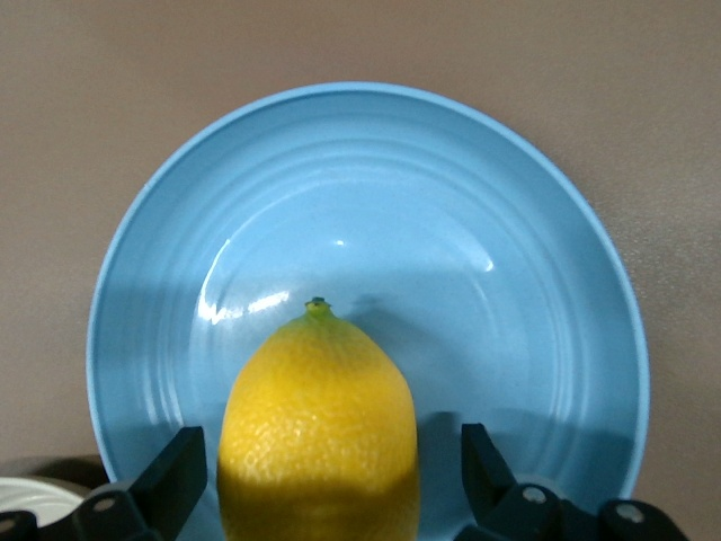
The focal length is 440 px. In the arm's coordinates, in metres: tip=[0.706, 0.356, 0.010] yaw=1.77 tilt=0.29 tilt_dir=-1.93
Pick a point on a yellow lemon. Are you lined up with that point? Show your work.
Yellow lemon: at (320, 428)
Spot straight below the gripper: (334, 431)
Error right in the picture ≈ 0.013 m (measured in the arm's xy plane; from this camera angle, the point appears left of the landing spot)
Error up in the picture ≈ 0.018 m
Picture right, in the arm's axes = (cos(yaw), sin(yaw)) = (cos(1.77), sin(1.77)) = (-0.198, 0.980)
Picture up, in the arm's axes = (-sin(yaw), cos(yaw)) = (-0.980, -0.198)
Move = error right × picture right + error up × picture up = 0.013 × (-0.198, 0.980) + 0.018 × (-0.980, -0.198) = (-0.020, 0.009) m
New position = tip + move = (0.706, 0.356) + (-0.020, 0.009) = (0.686, 0.365) m
Distance to move = √((-0.020)² + 0.009²) = 0.022 m
Lined up (within 0.02 m)? 0.022 ≥ 0.02, so no
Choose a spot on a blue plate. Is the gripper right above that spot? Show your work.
Blue plate: at (508, 282)
Spot straight below the gripper: (334, 431)
Error right in the picture ≈ 0.064 m
Error up in the picture ≈ 0.054 m
Picture right, in the arm's axes = (cos(yaw), sin(yaw)) = (cos(1.77), sin(1.77)) = (-0.198, 0.980)
Picture up, in the arm's axes = (-sin(yaw), cos(yaw)) = (-0.980, -0.198)
Move = error right × picture right + error up × picture up = 0.064 × (-0.198, 0.980) + 0.054 × (-0.980, -0.198) = (-0.066, 0.052) m
New position = tip + move = (0.706, 0.356) + (-0.066, 0.052) = (0.640, 0.408) m
Distance to move = √((-0.066)² + 0.052²) = 0.084 m
Lined up (within 0.02 m)? 0.084 ≥ 0.02, so no
